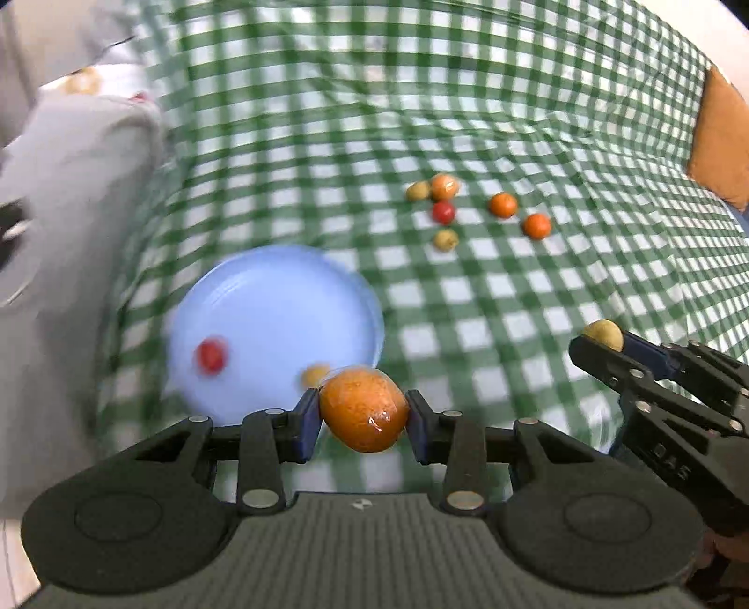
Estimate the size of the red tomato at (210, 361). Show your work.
Real size ~ 3.3 cm
Endpoints: (210, 337), (210, 375)
Size in pixels = 375 - 337 = 38 px
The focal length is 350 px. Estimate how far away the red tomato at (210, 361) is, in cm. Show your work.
Depth = focal length * real size / size in pixels = 350 * 3.3 / 38 = 30.4 cm
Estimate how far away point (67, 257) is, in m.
0.23
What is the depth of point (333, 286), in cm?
35.0
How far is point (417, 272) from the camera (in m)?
0.39
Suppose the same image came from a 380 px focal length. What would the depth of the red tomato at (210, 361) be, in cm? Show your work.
Depth = focal length * real size / size in pixels = 380 * 3.3 / 38 = 33.0 cm
